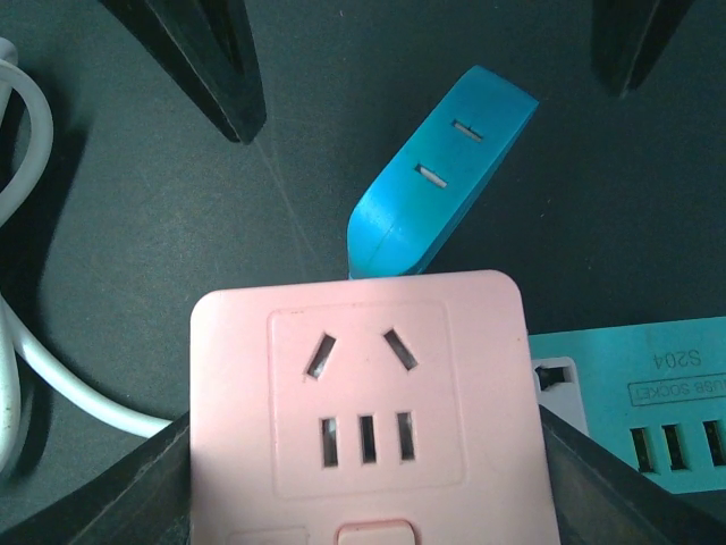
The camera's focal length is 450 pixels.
Which direction, as seen by the camera, would carry the pink socket block near [366, 413] toward the teal power strip rather than away from it: right or left?
right
Which vertical edge of the picture, left or right, is nearest to the teal power strip?
right
Taking the top-left corner as the origin, which would have the maximum y pixel coordinate, the teal power strip or the plug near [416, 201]?
the teal power strip
